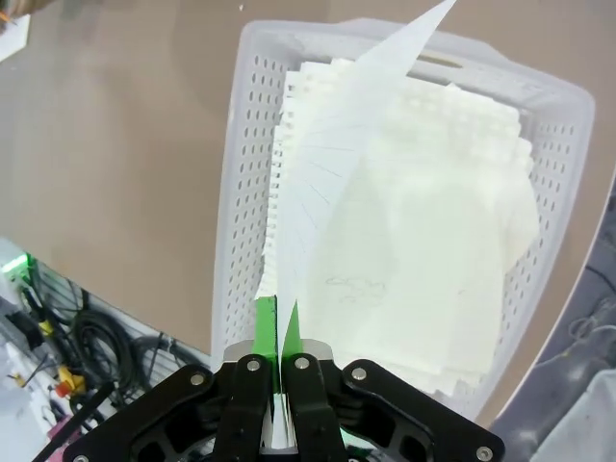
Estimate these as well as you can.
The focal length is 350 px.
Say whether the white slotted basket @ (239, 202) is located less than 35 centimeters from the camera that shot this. Yes.
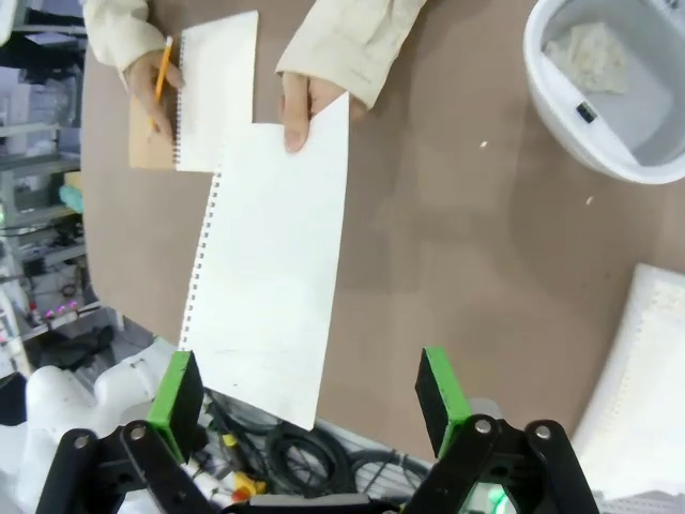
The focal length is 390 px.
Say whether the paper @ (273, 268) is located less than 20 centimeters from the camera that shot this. No.
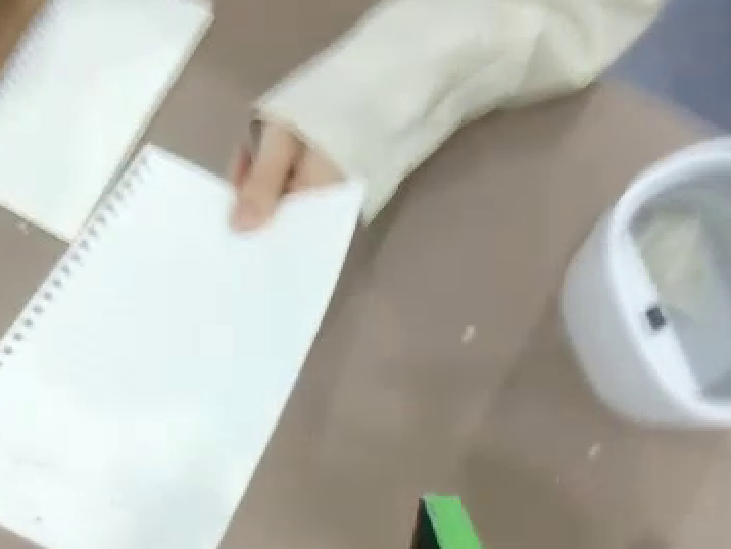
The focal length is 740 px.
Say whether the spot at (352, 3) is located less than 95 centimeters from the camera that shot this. Yes.
